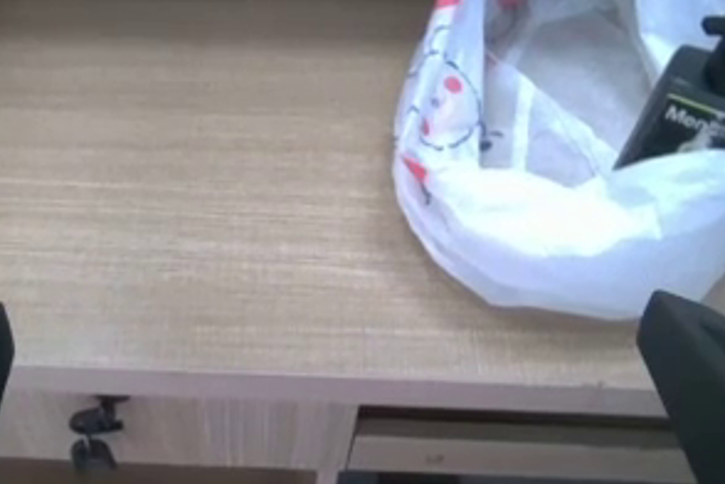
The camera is 362 mm above the table.
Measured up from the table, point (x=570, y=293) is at 33 mm.
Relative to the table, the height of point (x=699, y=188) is 86 mm.
